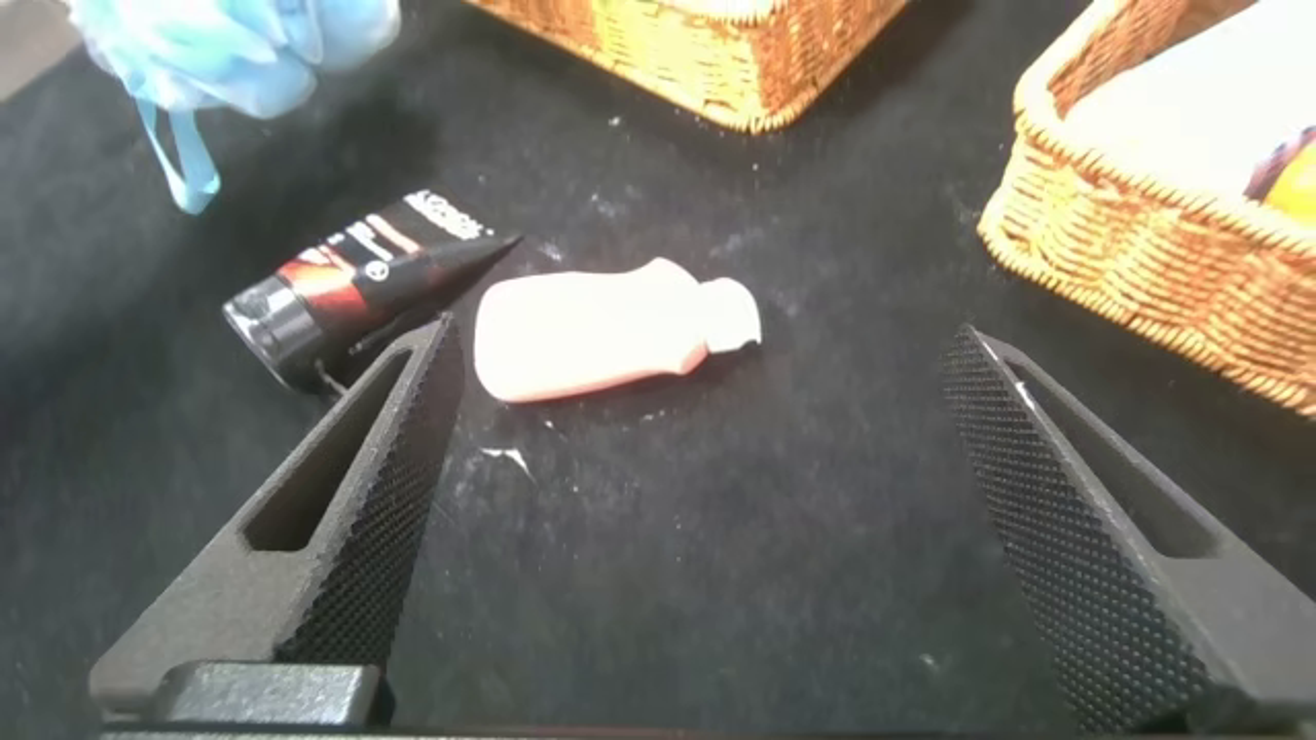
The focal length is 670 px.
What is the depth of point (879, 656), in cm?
21.6
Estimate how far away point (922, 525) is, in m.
0.23
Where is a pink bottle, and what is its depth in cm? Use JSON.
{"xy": [607, 327], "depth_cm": 26.9}
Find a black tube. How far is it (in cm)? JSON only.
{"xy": [360, 288], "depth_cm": 30.5}
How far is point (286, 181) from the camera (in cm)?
40.6
